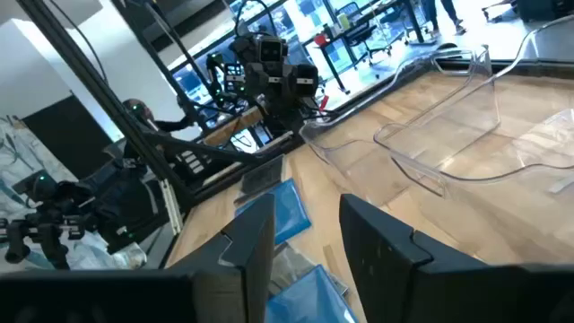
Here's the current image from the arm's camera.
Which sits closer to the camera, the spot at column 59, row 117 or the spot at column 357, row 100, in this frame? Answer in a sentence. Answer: In the comparison between the spot at column 59, row 117 and the spot at column 357, row 100, the closer to the camera is the spot at column 357, row 100.
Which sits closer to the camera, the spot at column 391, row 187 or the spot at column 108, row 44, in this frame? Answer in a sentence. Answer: In the comparison between the spot at column 391, row 187 and the spot at column 108, row 44, the closer to the camera is the spot at column 391, row 187.
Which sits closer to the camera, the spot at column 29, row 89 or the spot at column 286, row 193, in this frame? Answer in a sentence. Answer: In the comparison between the spot at column 29, row 89 and the spot at column 286, row 193, the closer to the camera is the spot at column 286, row 193.
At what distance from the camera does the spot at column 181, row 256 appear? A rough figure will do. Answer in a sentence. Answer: The spot at column 181, row 256 is at a depth of 582 millimetres.
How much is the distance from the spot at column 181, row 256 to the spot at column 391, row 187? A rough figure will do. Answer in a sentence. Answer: The estimated distance from the spot at column 391, row 187 to the spot at column 181, row 256 is 423 millimetres.
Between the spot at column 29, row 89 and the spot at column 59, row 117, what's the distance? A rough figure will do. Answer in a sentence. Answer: The actual distance between the spot at column 29, row 89 and the spot at column 59, row 117 is close to 450 millimetres.
